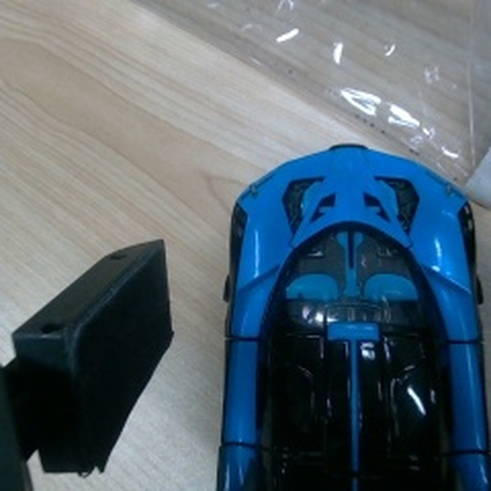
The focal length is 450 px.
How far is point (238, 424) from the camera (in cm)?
10.5
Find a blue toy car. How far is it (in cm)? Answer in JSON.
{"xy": [354, 406], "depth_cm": 9.7}
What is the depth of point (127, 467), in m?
0.126
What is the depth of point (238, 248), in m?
0.121
